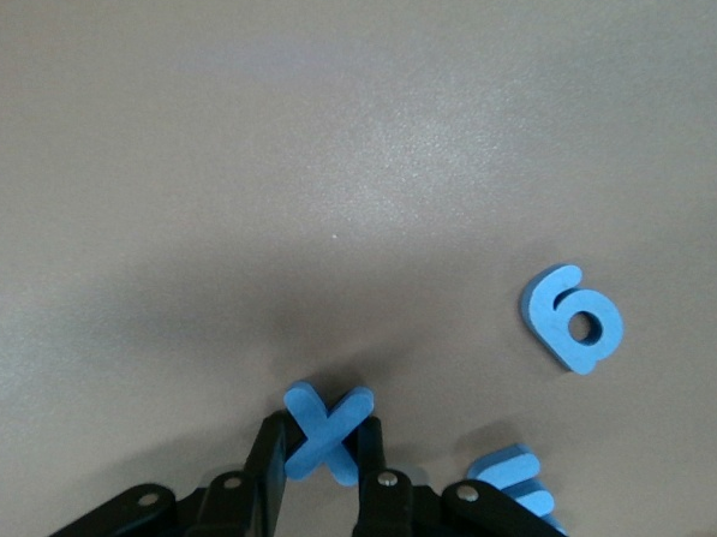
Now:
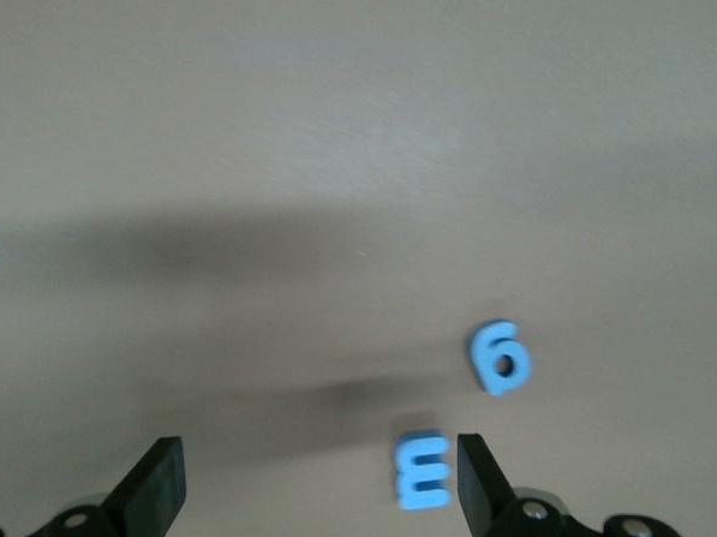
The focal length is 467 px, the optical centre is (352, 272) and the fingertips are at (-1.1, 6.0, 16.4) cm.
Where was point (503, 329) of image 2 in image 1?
[566, 277]
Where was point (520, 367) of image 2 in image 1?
[607, 323]
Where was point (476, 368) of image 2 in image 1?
[546, 342]
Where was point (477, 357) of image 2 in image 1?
[542, 326]
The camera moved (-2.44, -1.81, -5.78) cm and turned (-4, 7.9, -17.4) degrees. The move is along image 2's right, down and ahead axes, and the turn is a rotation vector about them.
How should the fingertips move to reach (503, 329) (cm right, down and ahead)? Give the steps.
Same point in image 1: (566, 277)
Lens distortion: small
Corrected for the turn = (566, 277) rotated by (4, -7.9, 17.4) degrees = (487, 296)
Shift in y = 296 - 329 = -33 px
Pixels from centre = 296 - 272 = 24 px
Depth = (focal length * move down - pixels from centre * move ahead) / shift = (467 * (-1.81) - 24 * (-5.78)) / (-33) = (-845.27 - (-138.72)) / (-33) = -706.55 / (-33) = 21.4 cm
Right of the camera = (x - centre x) * depth / focal length = (503 - 352) * 21.4 / 467 = 6.9 cm
Down from the camera = (y - centre y) * depth / focal length = (329 - 272) * 21.4 / 467 = 2.6 cm
Offset = (right, down, depth) - fingertips = (6.9, 2.6, 21.4) - (-1.1, 6.0, 16.4) = (8.0, -3.4, 5.0) cm
Between the fingers? no
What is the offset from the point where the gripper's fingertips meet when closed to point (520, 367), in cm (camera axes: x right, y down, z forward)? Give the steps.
Same point in image 1: (607, 323)
Lens distortion: small
Corrected for the turn = (607, 323) rotated by (4, -7.9, 17.4) degrees = (508, 348)
Shift in y = 348 - 367 = -19 px
Pixels from centre = 348 - 272 = 76 px
Depth = (focal length * move down - pixels from centre * move ahead) / shift = (467 * (-1.81) - 76 * (-5.78)) / (-19) = (-845.27 - (-439.28)) / (-19) = -405.99 / (-19) = 21.4 cm
Right of the camera = (x - centre x) * depth / focal length = (520 - 352) * 21.4 / 467 = 7.7 cm
Down from the camera = (y - centre y) * depth / focal length = (367 - 272) * 21.4 / 467 = 4.4 cm
Offset = (right, down, depth) - fingertips = (7.7, 4.4, 21.4) - (-1.1, 6.0, 16.4) = (8.8, -1.6, 5.0) cm
Between the fingers? no
